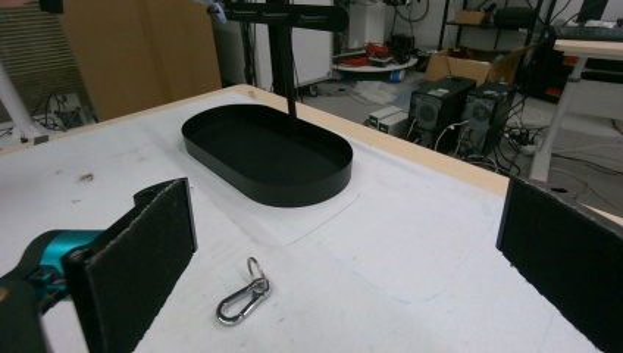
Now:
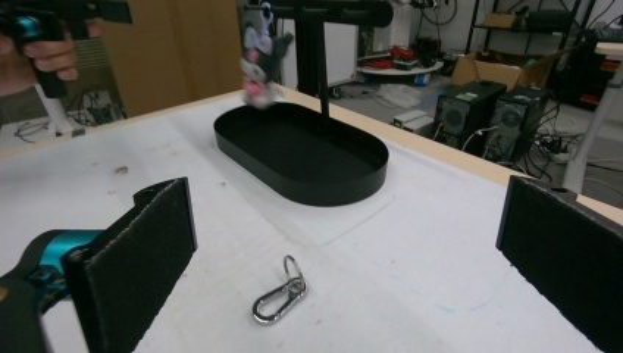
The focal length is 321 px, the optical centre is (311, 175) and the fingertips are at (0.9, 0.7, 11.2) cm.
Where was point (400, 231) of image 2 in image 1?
[362, 228]
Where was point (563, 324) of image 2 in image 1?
[510, 309]
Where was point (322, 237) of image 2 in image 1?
[287, 238]
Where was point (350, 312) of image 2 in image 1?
[311, 309]
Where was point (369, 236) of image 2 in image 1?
[333, 234]
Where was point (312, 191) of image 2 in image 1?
[278, 193]
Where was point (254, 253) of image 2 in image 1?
[220, 256]
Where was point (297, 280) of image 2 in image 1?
[260, 281]
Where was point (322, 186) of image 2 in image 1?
[288, 187]
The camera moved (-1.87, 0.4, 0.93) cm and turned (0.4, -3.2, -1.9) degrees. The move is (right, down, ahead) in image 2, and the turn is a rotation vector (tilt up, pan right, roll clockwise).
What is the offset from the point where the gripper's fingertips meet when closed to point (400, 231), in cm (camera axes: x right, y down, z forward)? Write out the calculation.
Match in image 1: (362, 228)
Lens distortion: small
Corrected for the turn = (362, 228) rotated by (-0.4, 3.2, 1.9) degrees = (379, 233)
Shift in x = 379 - 400 = -21 px
Pixels from centre = 379 - 311 = 68 px
Depth = (focal length * move right - pixels from centre * move ahead) / shift = (321 * (-1.87) - 68 * 0.93) / (-21) = (-600.27 - 63.24) / (-21) = -663.51 / (-21) = 31.6 cm
Right of the camera = (x - centre x) * depth / focal length = (400 - 311) * 31.6 / 321 = 8.8 cm
Down from the camera = (y - centre y) * depth / focal length = (231 - 175) * 31.6 / 321 = 5.5 cm
Offset = (right, down, depth) - fingertips = (8.8, 5.5, 31.6) - (0.9, 0.7, 11.2) = (7.9, 4.8, 20.4) cm
Between the fingers? no
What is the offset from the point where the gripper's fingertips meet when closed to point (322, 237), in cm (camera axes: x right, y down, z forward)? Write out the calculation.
Match in image 1: (287, 238)
Lens distortion: small
Corrected for the turn = (287, 238) rotated by (-0.4, 3.2, 1.9) degrees = (303, 240)
Shift in x = 303 - 322 = -19 px
Pixels from centre = 303 - 311 = -8 px
Depth = (focal length * move right - pixels from centre * move ahead) / shift = (321 * (-1.87) - (-8) * 0.93) / (-19) = (-600.27 - (-7.44)) / (-19) = -592.83 / (-19) = 31.2 cm
Right of the camera = (x - centre x) * depth / focal length = (322 - 311) * 31.2 / 321 = 1.1 cm
Down from the camera = (y - centre y) * depth / focal length = (237 - 175) * 31.2 / 321 = 6.0 cm
Offset = (right, down, depth) - fingertips = (1.1, 6.0, 31.2) - (0.9, 0.7, 11.2) = (0.2, 5.3, 20.0) cm
Between the fingers? no
